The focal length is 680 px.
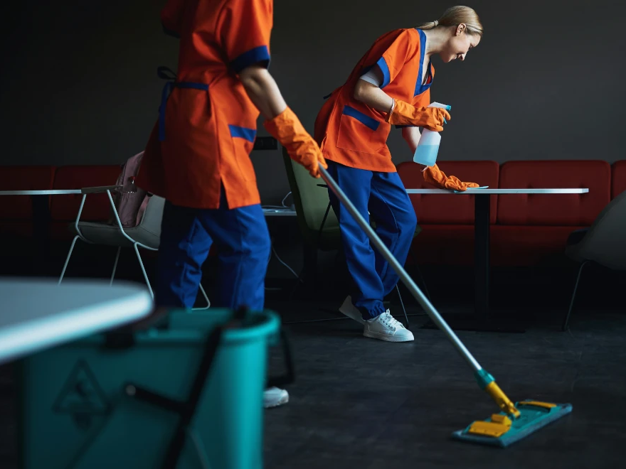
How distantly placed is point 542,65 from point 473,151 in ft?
2.28

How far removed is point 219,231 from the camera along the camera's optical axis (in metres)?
1.62

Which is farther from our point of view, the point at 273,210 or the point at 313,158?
the point at 273,210

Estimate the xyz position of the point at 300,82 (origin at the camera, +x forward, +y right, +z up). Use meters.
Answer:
(4.82, -0.09, 1.08)

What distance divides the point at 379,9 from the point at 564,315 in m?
2.49

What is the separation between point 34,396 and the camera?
928mm

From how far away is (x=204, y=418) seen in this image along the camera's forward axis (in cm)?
92

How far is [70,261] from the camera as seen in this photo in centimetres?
474

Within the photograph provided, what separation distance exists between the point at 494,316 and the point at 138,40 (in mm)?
3465

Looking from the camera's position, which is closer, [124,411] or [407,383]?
[124,411]

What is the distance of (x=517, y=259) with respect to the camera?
364 cm

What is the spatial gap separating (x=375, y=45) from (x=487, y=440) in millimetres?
1635

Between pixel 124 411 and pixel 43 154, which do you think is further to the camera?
pixel 43 154

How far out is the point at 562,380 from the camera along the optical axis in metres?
2.02

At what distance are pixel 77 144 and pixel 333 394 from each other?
4.09m

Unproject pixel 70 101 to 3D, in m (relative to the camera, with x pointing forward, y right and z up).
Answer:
(5.33, -1.91, 1.05)

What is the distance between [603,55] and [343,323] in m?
2.57

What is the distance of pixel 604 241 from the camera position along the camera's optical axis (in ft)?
8.72

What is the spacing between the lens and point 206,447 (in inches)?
36.4

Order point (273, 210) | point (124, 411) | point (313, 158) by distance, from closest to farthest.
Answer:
point (124, 411), point (313, 158), point (273, 210)

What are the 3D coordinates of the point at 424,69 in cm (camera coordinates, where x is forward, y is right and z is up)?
(272, 45, 66)

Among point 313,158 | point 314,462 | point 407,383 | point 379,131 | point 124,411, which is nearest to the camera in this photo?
point 124,411

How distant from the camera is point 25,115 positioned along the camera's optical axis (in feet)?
17.8
